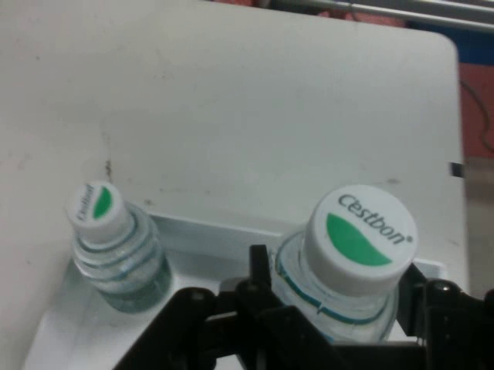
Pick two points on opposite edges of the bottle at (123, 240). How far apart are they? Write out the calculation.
Real size: about 5.8 cm
Edge pixels: (84, 276), (149, 217)
Size in pixels = sqrt((149 - 84)^2 + (276 - 217)^2) = 88 px
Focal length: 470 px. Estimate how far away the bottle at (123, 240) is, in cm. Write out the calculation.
Depth = focal length * real size / size in pixels = 470 * 5.8 / 88 = 31.0 cm
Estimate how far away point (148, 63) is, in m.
0.573
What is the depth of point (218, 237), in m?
0.415
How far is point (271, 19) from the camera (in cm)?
61.7
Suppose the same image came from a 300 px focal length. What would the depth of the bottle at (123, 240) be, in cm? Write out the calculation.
Depth = focal length * real size / size in pixels = 300 * 5.8 / 88 = 19.8 cm
